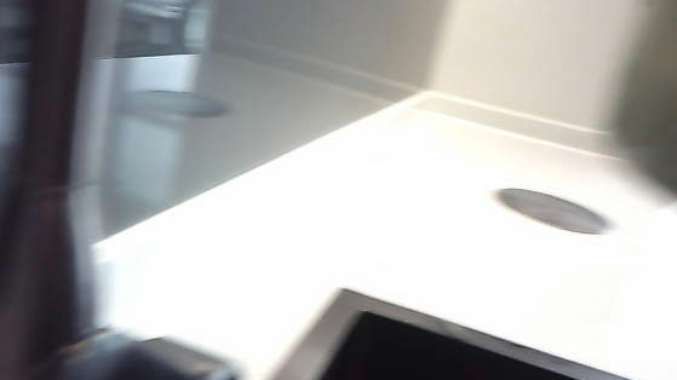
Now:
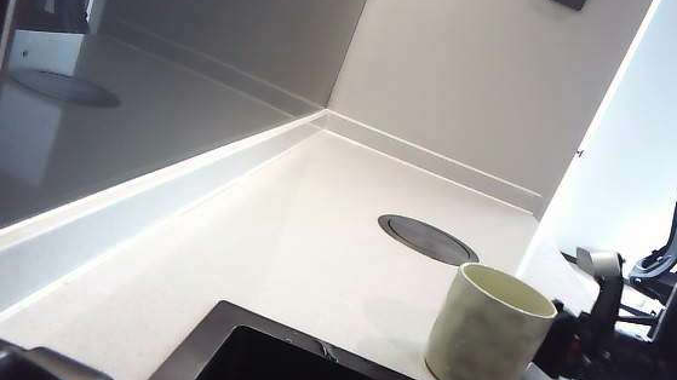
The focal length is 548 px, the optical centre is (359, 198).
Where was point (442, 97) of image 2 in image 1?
[547, 59]
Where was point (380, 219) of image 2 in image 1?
[496, 194]
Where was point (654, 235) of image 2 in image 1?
out of view
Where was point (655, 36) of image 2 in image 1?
out of view
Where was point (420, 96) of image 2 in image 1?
[522, 62]
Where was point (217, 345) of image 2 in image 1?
[347, 332]
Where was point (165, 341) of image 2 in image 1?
[295, 331]
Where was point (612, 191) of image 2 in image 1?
out of view
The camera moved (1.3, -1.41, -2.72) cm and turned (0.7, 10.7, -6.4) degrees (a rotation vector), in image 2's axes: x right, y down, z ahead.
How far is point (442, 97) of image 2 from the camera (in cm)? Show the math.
Same point in image 1: (547, 59)
Lens distortion: small
Corrected for the turn = (547, 59) rotated by (-0.7, -10.7, 6.4) degrees = (451, 88)
Shift in x = 451 − 442 = 9 px, too small to triangulate
Estimated depth ≈ 130.0 cm
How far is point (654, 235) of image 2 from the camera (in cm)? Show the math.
Same point in image 1: out of view, so can't triangulate
Estimated depth ≈ 373.6 cm
